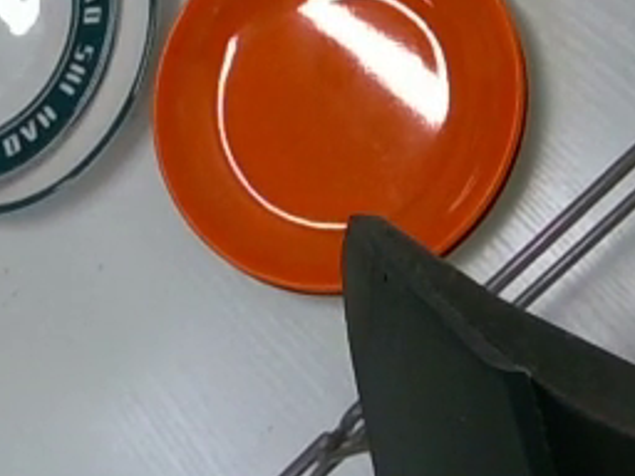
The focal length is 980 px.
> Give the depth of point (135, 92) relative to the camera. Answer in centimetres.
43.5 centimetres or so.
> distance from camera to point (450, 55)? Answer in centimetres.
I'd estimate 37.7 centimetres.
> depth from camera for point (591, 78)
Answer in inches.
About 14.6 inches.
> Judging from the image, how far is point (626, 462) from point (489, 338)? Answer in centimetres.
~3.2 centimetres
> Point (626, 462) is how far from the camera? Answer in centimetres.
Close to 6.8 centimetres.
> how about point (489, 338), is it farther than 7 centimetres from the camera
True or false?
True
